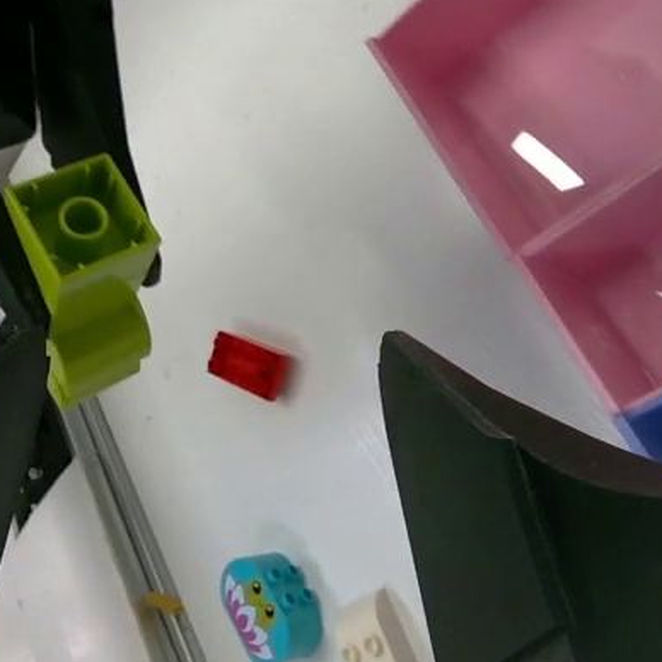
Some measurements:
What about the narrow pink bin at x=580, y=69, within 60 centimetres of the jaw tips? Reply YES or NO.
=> YES.
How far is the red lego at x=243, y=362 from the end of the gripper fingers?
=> The gap is 30.9 centimetres.
